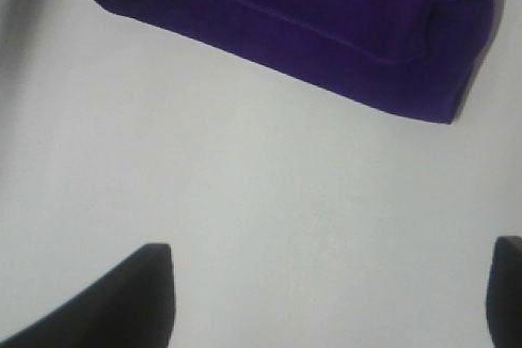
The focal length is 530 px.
Say how far the tool tip is from the towel seen at (307, 4). Measure in mm.
Roughly 277mm.
